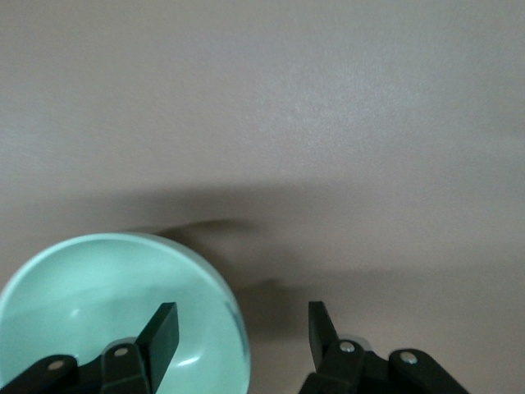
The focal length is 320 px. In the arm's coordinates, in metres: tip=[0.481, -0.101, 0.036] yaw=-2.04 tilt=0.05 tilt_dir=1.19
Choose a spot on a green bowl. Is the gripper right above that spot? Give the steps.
Green bowl: at (88, 293)
Where the gripper would land: (250, 283)
Gap right in the picture ≈ -0.102 m
Gap up in the picture ≈ -0.004 m
Picture right, in the arm's axes = (cos(yaw), sin(yaw)) = (cos(-2.04), sin(-2.04)) = (-0.452, -0.892)
Picture up, in the arm's axes = (-sin(yaw), cos(yaw)) = (0.892, -0.452)
Move = gap right * picture right + gap up * picture up = -0.102 * (-0.452, -0.892) + (-0.004) * (0.892, -0.452) = (0.043, 0.093) m
Target = tip + move = (0.481, -0.101) + (0.043, 0.093) = (0.524, -0.008) m
Length of the move = sqrt(0.043^2 + 0.093^2) = 0.102 m
Lined up (within 0.02 m)? 0.102 >= 0.02, so no
